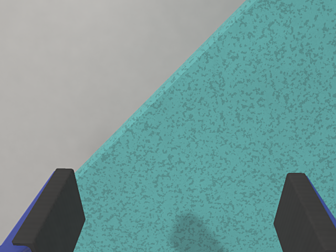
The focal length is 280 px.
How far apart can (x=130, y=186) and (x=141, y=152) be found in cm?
2.0

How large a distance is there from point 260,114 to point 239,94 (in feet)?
0.049

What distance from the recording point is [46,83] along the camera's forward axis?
99.2 centimetres

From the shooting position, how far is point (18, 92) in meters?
1.001

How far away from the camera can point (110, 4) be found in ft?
3.034

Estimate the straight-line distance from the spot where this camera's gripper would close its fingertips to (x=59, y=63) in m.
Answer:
0.984

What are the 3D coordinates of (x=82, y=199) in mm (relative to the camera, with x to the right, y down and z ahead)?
(-46, 39, 149)

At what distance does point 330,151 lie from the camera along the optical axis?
0.141 meters

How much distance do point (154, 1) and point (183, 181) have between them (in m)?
0.894

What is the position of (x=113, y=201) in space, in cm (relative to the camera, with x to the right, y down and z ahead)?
(-2.9, 4.0, 14.9)

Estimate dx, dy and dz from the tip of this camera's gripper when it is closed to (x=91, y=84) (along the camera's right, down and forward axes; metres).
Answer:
(-0.274, -0.174, 0.891)

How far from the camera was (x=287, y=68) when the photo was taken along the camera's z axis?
0.131 metres

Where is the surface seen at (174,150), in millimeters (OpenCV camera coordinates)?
(3, 13, 142)

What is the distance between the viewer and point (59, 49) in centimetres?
96.2

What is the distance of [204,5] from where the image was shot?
92.2 centimetres

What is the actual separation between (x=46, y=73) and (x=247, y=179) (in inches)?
38.70

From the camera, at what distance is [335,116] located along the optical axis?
13.7cm

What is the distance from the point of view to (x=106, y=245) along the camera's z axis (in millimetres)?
156

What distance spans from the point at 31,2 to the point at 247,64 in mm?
1007

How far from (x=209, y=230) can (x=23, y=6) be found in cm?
102.8
